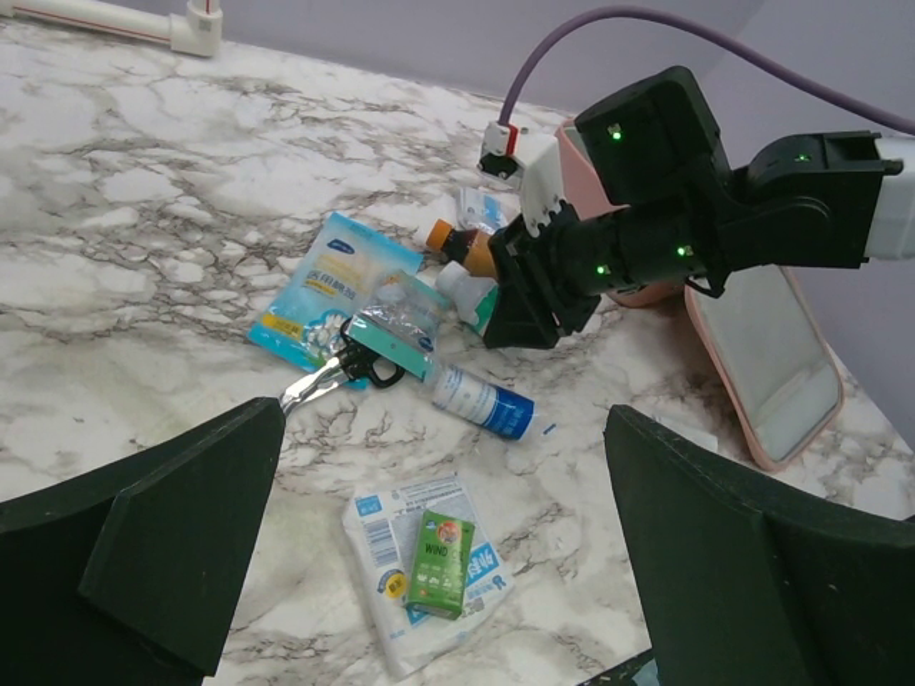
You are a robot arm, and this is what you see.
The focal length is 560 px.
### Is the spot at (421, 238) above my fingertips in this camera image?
Yes.

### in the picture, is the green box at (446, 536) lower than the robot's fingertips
Yes.

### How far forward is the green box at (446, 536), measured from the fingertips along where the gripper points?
55 millimeters.

